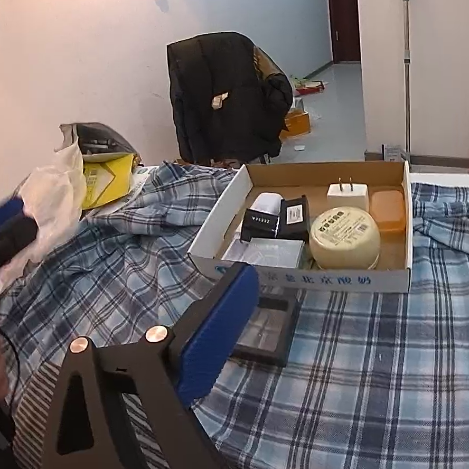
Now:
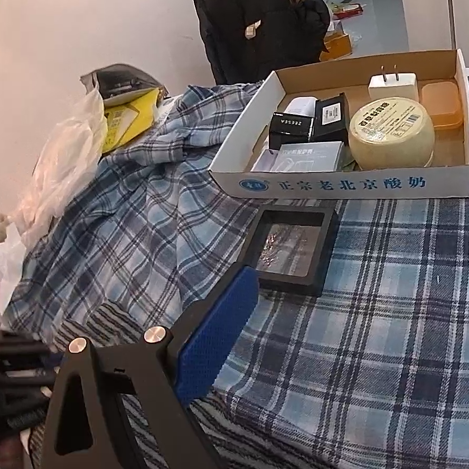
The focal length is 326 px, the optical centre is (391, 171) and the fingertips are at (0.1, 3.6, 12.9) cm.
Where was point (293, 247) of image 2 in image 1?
[262, 326]
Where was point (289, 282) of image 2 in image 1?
[259, 354]
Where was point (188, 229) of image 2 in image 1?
[168, 301]
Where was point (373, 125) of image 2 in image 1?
[329, 232]
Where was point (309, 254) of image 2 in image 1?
[276, 333]
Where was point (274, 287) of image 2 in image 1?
[246, 357]
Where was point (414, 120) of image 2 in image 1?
[364, 229]
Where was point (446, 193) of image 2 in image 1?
[388, 289]
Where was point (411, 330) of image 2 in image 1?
[359, 395]
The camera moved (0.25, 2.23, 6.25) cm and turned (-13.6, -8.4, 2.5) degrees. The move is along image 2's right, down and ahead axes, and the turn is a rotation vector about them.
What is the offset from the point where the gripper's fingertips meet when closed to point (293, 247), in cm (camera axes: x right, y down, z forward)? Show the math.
In image 1: (262, 326)
Lens distortion: too large to triangulate
Estimated depth: about 24.6 cm
Right of the camera: about -7.8 cm
Down from the camera: about 6.0 cm
Offset = (right, down, depth) - fingertips = (-7.8, 6.0, 24.6) - (0.1, 3.6, 12.9) = (-7.9, 2.4, 11.7) cm
Is that point where the fingertips would close? no
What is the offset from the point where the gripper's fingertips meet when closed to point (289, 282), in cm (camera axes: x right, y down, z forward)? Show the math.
In image 1: (259, 354)
Lens distortion: too large to triangulate
Estimated depth: about 20.6 cm
Right of the camera: about -6.9 cm
Down from the camera: about 7.6 cm
Offset = (right, down, depth) - fingertips = (-6.9, 7.6, 20.6) - (0.1, 3.6, 12.9) = (-7.0, 4.0, 7.7) cm
Is that point where the fingertips would close? no
